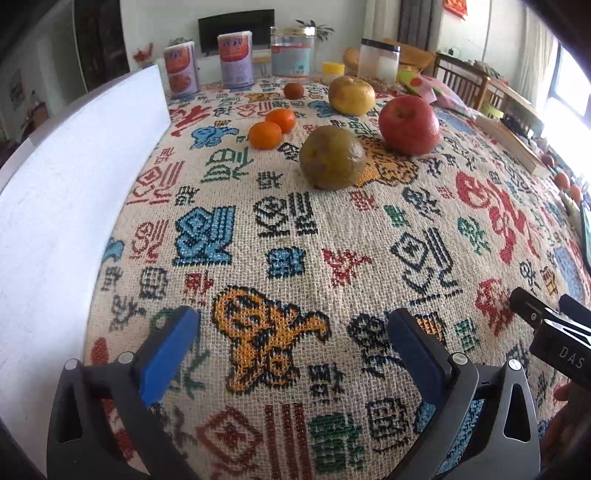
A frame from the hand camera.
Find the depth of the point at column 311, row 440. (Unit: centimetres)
Estimated at 7.6 centimetres.
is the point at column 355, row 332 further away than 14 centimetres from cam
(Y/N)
N
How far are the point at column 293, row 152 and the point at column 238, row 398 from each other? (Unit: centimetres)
About 20.0 centimetres, straight-line.
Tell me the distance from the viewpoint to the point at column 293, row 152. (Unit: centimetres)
It's roughly 20.5 centimetres from the lens.
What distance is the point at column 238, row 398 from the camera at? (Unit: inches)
Somewhere near 3.5 inches.
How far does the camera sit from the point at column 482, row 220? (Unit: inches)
Somewhere near 6.2 inches.
